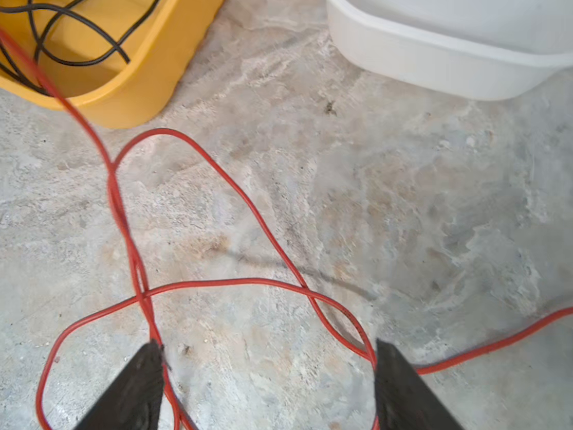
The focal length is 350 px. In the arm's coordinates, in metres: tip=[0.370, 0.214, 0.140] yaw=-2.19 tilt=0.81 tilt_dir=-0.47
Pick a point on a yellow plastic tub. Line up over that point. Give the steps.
Yellow plastic tub: pixel (117, 92)
Going straight down, the gripper lands at: (292, 325)
Offset right in the image ≈ -0.092 m
Offset up in the image ≈ 0.119 m
Image right, in the arm's axes = (cos(yaw), sin(yaw)) = (cos(-2.19), sin(-2.19)) = (-0.580, -0.814)
Image up, in the arm's axes = (-sin(yaw), cos(yaw)) = (0.814, -0.580)
Move = offset right * image right + offset up * image up = -0.092 * (-0.580, -0.814) + 0.119 * (0.814, -0.580) = (0.150, 0.006) m
Goal = tip + move = (0.370, 0.214) + (0.150, 0.006) = (0.520, 0.220) m
Length of the move = sqrt(0.150^2 + 0.006^2) = 0.150 m
Already lined up (within 0.02 m)? 0.150 >= 0.02, so no
